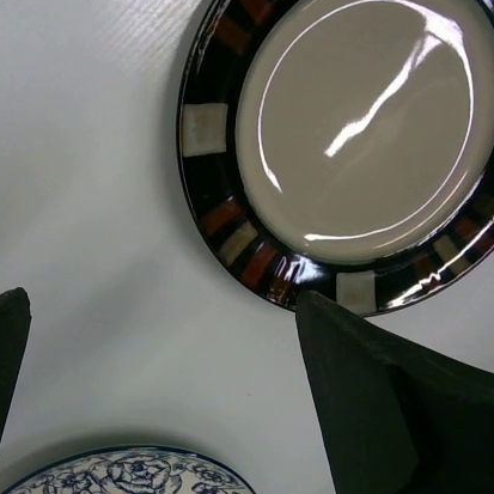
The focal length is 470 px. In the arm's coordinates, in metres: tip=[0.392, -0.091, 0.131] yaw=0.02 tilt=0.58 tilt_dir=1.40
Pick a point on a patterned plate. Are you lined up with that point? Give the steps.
Patterned plate: at (142, 487)
Spot straight below the gripper: (142, 213)
Error right in the picture ~ -0.006 m
Error up in the picture ~ -0.196 m
Picture right, in the arm's axes = (cos(yaw), sin(yaw)) = (cos(0.02), sin(0.02)) = (1.000, 0.020)
Picture up, in the arm's axes = (-sin(yaw), cos(yaw)) = (-0.020, 1.000)
Move = error right * picture right + error up * picture up = -0.006 * (1.000, 0.020) + (-0.196) * (-0.020, 1.000) = (-0.002, -0.196) m
Goal = tip + move = (0.392, -0.091) + (-0.002, -0.196) = (0.390, -0.287) m
Distance to move = sqrt((-0.002)**2 + (-0.196)**2) = 0.196 m
Lined up (within 0.02 m)? 0.196 >= 0.02, so no
